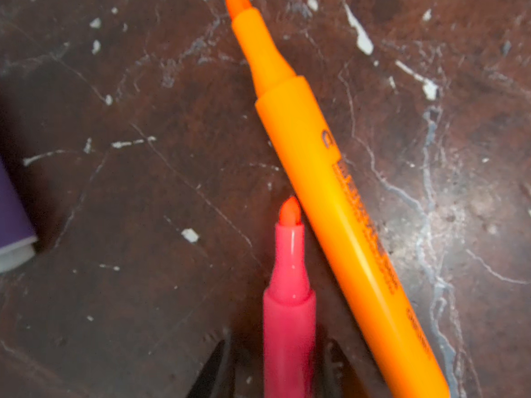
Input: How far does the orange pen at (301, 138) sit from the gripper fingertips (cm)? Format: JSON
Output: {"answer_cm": 6.4}
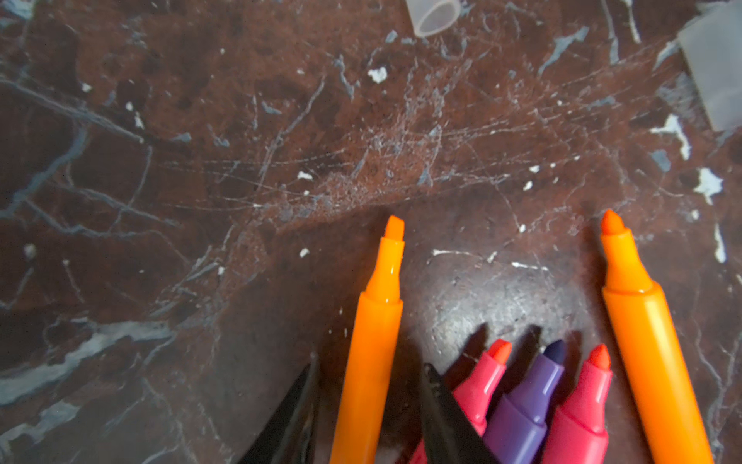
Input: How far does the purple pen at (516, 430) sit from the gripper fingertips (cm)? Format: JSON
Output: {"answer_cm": 5.2}
